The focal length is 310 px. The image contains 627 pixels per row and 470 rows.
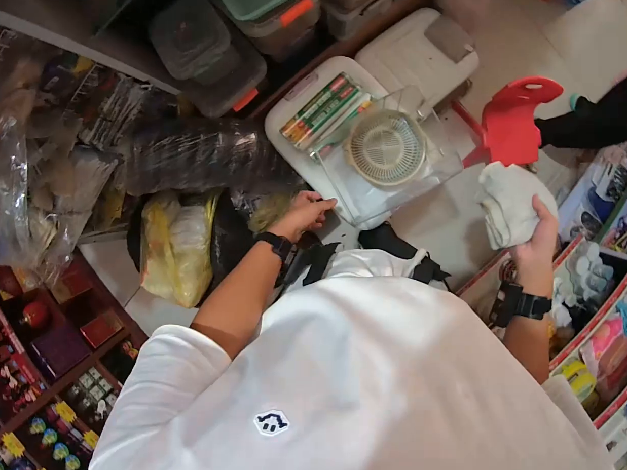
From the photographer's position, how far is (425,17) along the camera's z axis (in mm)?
996

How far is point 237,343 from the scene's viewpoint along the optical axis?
1.287 ft

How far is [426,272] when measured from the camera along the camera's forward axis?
47.5 cm

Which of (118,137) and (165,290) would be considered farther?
(165,290)

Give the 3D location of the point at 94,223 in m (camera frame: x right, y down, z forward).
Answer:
(-0.913, -0.021, 1.059)

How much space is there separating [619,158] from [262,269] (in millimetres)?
1702

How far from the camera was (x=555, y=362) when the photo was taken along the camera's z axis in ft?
2.156

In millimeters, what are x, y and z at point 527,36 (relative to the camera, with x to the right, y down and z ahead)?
(1453, -1316, 1414)

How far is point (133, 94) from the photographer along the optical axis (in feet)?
2.065

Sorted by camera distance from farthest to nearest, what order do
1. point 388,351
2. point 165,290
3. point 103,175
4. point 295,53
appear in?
point 165,290
point 295,53
point 103,175
point 388,351

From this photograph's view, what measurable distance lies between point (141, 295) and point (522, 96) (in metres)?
2.132

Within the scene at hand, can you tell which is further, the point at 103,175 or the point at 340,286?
the point at 103,175

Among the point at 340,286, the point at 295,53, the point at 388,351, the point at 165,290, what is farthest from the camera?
the point at 165,290

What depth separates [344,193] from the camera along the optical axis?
2.923ft

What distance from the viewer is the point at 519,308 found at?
1.254 feet

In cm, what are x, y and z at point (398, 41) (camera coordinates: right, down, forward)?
(33.3, -76.2, 102.9)

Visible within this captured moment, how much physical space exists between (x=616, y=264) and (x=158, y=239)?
1674 millimetres

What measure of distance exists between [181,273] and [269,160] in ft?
1.507

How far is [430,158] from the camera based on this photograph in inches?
30.98

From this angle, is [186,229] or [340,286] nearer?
[340,286]

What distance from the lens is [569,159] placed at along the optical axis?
3.889 ft

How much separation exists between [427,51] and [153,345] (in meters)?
1.275

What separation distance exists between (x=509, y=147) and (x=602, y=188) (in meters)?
0.571
